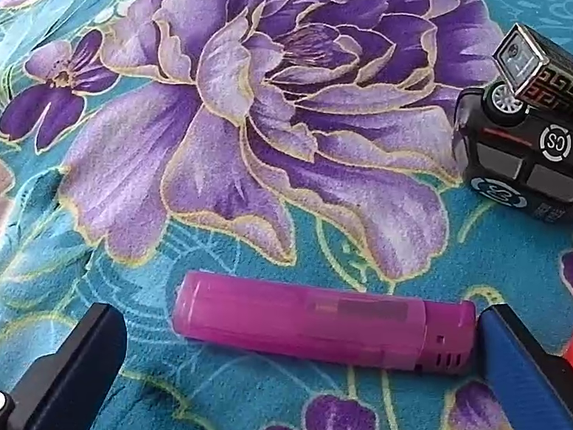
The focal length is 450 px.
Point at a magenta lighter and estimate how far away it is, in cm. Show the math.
Position in the image: (227, 310)
Opposite edges: (320, 359), (327, 290)
Size in pixels = √((327 - 320)² + (359 - 290)²) = 69 px
True size ≈ 1.8 cm
Depth = focal length × true size / size in pixels = 450 × 1.8 / 69 = 11.7 cm
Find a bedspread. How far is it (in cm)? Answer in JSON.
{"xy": [223, 77], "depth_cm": 18.2}
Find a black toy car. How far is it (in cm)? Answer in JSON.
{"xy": [535, 160], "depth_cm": 11.6}
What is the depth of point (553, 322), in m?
0.111
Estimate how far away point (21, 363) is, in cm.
11.9
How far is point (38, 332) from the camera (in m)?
0.125
